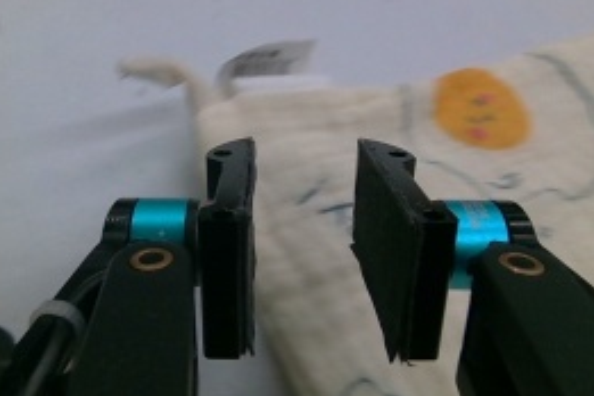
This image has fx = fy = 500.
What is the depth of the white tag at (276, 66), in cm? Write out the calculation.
Physical size ≈ 3.2 cm
Edges: (220, 72), (309, 63)
Apparent size = √((309 − 220)² + (72 − 63)²) = 89 px
Distance from the camera = focal length × physical size ÷ apparent size = 500 × 3.2 ÷ 89 = 18.0 cm
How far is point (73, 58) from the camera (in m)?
0.164
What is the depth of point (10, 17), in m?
0.172
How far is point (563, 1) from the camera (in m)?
0.218
